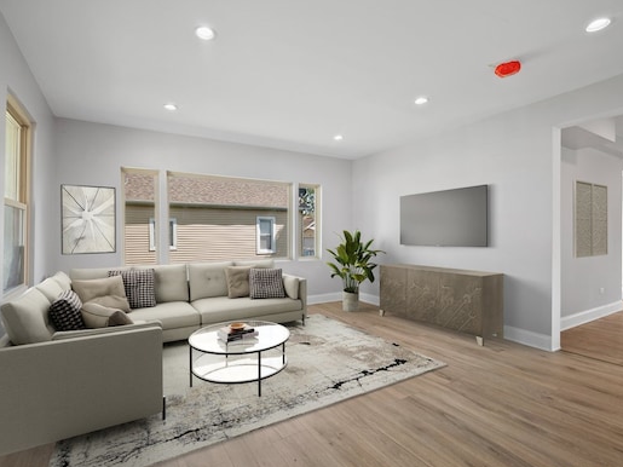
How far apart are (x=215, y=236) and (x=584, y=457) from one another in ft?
14.7

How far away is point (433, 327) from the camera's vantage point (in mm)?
4306

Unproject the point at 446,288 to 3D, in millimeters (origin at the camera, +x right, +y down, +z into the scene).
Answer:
(1593, 653, 3906)

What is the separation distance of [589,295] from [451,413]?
3.77m

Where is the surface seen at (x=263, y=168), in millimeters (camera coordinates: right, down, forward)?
(-791, -1041, 5219)

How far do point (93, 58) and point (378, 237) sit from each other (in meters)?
4.49

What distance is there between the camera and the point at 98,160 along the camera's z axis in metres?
4.01

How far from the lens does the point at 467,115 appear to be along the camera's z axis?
4004 mm

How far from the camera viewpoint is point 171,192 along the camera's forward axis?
4532mm

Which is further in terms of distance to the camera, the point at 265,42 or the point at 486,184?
the point at 486,184

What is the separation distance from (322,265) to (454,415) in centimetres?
376

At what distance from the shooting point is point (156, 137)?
4.36 meters

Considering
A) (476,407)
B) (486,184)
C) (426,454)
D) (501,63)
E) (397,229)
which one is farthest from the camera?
(397,229)

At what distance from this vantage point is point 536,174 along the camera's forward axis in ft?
11.9

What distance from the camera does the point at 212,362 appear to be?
2.81m

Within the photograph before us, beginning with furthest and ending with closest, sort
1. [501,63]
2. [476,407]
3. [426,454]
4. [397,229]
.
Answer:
1. [397,229]
2. [501,63]
3. [476,407]
4. [426,454]

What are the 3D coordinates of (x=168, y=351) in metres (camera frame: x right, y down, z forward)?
(-1.47, 1.22, 3.27)

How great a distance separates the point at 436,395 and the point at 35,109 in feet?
13.9

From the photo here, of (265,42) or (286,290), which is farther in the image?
(286,290)

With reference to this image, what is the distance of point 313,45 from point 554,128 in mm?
2689

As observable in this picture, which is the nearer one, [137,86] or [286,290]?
[137,86]

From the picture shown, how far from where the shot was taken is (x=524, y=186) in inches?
147

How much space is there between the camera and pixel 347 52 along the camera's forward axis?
2.59m
